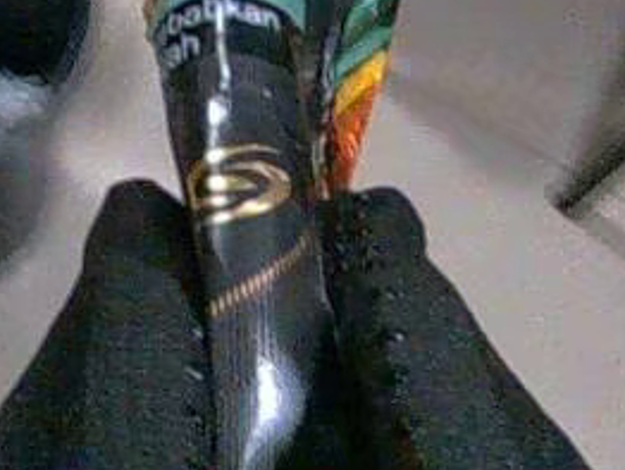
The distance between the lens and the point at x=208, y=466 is six centimetres.
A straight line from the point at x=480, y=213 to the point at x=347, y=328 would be eighty-two centimetres long.
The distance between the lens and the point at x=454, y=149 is ninety centimetres.
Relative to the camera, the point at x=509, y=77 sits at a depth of ninety-four centimetres.
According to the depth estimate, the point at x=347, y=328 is eight centimetres from the camera.
